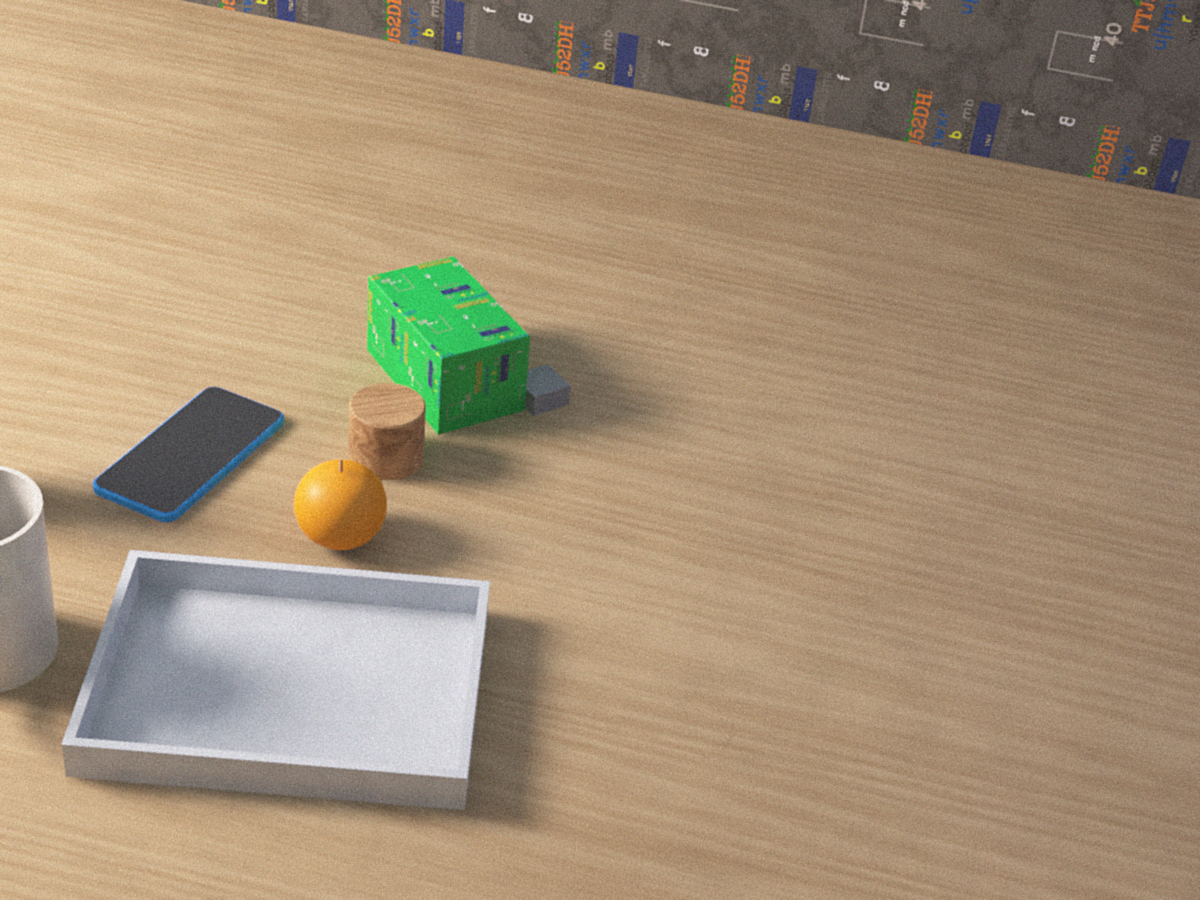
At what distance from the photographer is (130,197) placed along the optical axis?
5.272ft

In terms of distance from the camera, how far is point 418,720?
1150mm

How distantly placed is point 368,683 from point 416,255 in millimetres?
505

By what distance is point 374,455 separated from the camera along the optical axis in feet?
4.336

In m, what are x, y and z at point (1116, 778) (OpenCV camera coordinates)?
(0.316, 0.201, 1.167)

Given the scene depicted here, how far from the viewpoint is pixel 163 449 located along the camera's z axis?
4.356ft

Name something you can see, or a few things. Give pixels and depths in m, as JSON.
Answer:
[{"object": "tray", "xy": [283, 681], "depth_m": 1.166}, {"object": "phone", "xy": [188, 454], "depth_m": 1.326}]

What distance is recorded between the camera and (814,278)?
1601 millimetres

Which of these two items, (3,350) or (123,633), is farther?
(3,350)

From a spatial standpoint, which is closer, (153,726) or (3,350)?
(153,726)

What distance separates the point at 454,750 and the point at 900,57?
2.983 feet

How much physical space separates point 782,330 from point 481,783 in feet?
1.809

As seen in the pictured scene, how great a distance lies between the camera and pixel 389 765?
3.567 feet

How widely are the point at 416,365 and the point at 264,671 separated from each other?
29.8 centimetres

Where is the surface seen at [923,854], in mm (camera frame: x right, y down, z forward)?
(188, 235, 1105)

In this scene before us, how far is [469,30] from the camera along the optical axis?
185.8 cm

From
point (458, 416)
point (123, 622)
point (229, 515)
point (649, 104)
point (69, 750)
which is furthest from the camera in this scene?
point (649, 104)

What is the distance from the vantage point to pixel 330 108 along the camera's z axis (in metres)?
1.764
